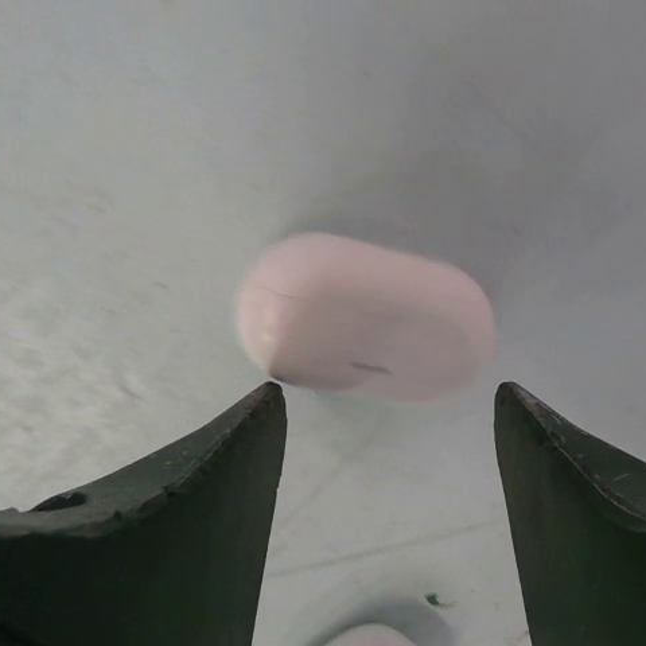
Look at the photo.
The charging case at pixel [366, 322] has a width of 4 cm.
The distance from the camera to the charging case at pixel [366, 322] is 15 cm.
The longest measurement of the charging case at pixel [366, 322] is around 7 cm.
